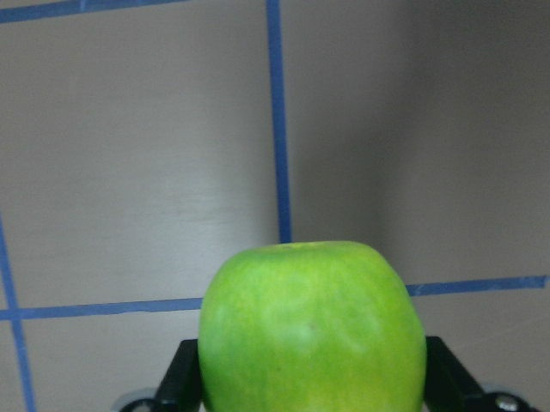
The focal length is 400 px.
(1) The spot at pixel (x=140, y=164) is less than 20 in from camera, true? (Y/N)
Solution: Y
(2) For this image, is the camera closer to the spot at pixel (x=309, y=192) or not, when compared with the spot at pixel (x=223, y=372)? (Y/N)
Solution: N
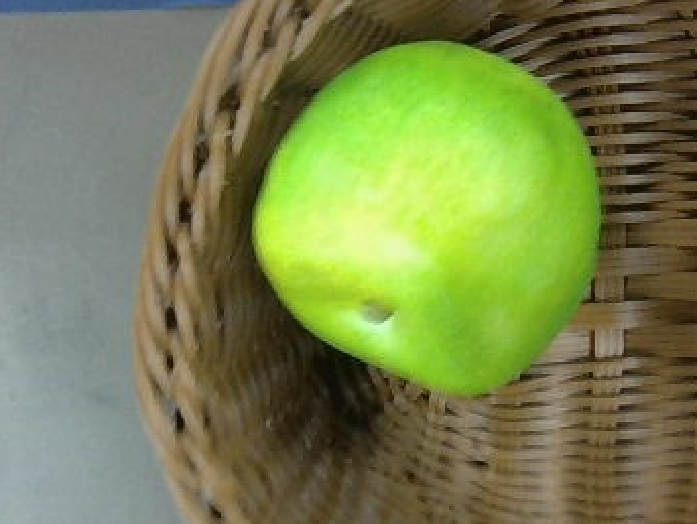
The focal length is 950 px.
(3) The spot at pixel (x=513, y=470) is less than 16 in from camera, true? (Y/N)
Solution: Y
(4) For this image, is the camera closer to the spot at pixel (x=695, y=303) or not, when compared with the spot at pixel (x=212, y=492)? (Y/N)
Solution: N
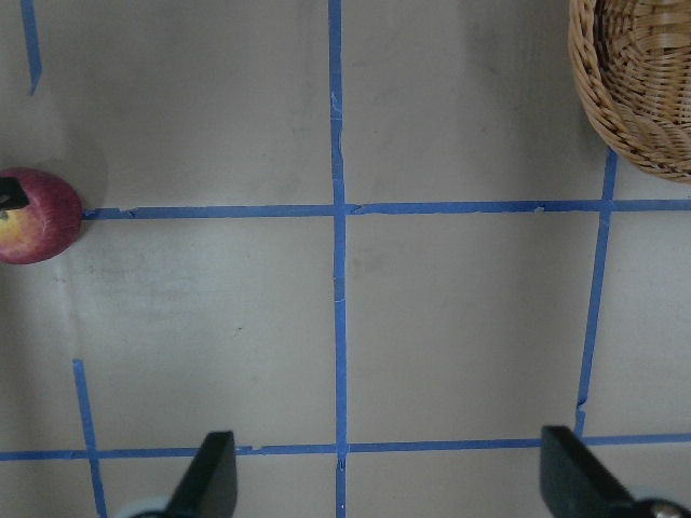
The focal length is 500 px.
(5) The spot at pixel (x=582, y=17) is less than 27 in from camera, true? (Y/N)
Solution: Y
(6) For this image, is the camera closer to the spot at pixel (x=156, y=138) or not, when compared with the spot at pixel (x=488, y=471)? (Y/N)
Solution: Y
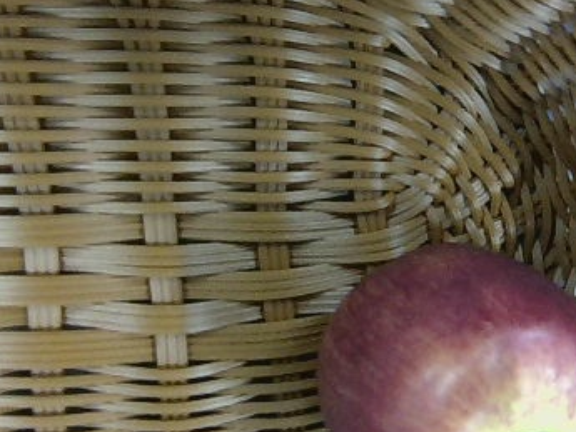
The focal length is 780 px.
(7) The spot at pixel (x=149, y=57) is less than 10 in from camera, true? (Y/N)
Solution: Y
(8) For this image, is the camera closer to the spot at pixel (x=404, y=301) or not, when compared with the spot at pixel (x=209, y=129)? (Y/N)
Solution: Y
